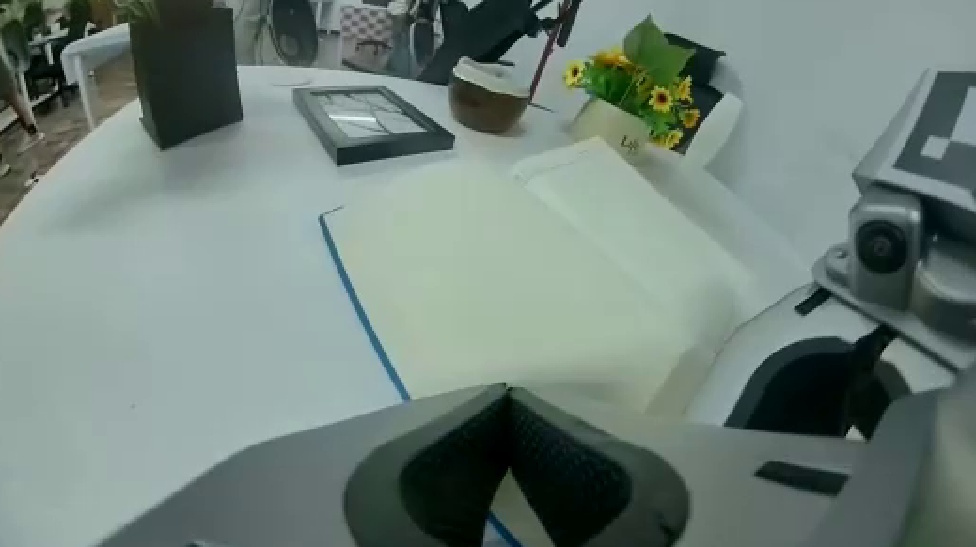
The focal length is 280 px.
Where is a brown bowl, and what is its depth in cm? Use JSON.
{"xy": [482, 108], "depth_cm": 29.6}
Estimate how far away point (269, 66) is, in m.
0.301
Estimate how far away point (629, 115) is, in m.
0.370
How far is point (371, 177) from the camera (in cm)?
19.0
